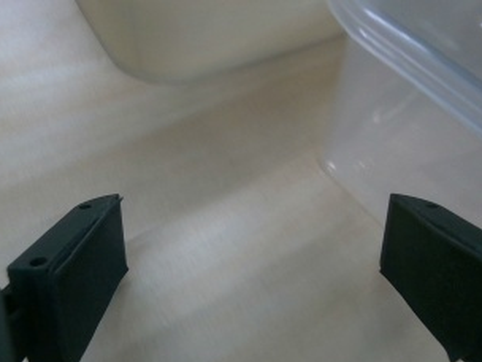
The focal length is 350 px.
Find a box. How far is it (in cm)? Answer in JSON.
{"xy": [173, 40], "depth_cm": 12.9}
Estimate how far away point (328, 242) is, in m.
0.12
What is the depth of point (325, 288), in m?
0.11
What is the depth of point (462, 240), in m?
0.07
